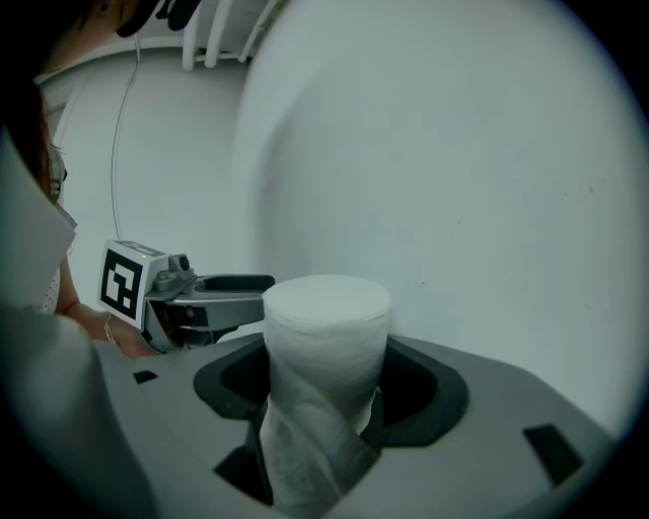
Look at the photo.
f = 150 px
### Is the spot at (244, 288) in front of the spot at (376, 151), as seen from the camera?
[1] Yes
[2] No
[2] No

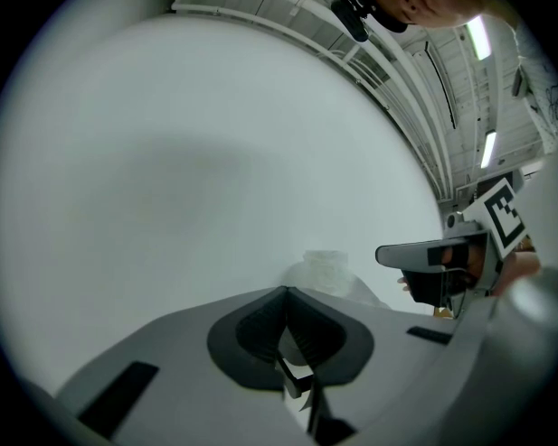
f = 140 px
### Is the spot at (345, 171) in front of the spot at (198, 240), as seen from the camera?
[1] No
[2] Yes
[1] No

